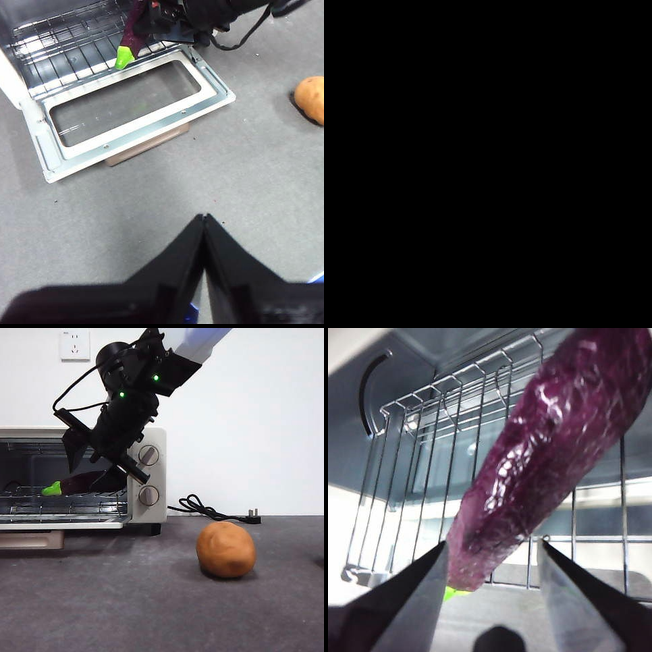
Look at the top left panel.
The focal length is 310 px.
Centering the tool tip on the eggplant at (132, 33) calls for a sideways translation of 11 centimeters to the left.
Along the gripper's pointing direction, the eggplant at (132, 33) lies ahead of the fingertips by 39 centimeters.
